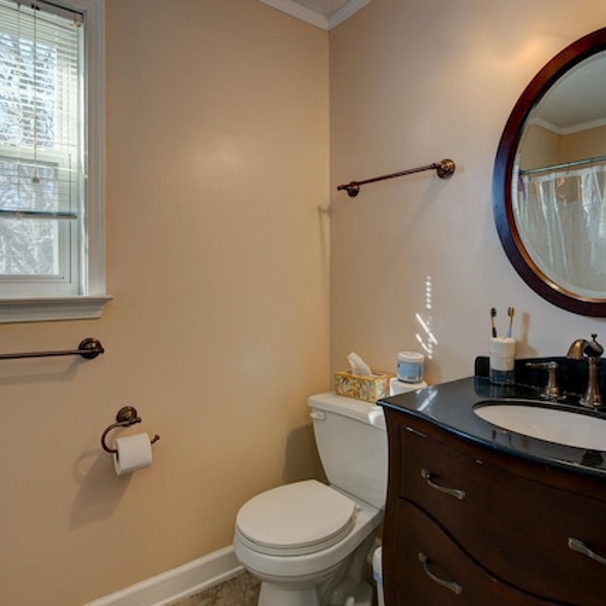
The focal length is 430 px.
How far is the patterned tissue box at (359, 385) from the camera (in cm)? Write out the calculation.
Edges: (334, 385), (389, 389)
Real size ≈ 22.8 cm
Size in the image = √((389 - 334)² + (389 - 385)²) = 55 px
Distance from the camera = focal length × real size / size in the image = 430 × 22.8 / 55 = 178.3 cm
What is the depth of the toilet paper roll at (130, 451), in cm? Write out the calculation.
Edges: (133, 434), (133, 471)
Real size ≈ 12.9 cm
Size in the image = 471 - 434 = 37 px
Distance from the camera = focal length × real size / size in the image = 430 × 12.9 / 37 = 149.9 cm
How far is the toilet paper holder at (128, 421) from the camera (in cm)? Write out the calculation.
Edges: (103, 450), (141, 418)
Real size ≈ 18.1 cm
Size in the image = √((141 - 103)² + (450 - 418)²) = 50 px
Distance from the camera = focal length × real size / size in the image = 430 × 18.1 / 50 = 155.7 cm
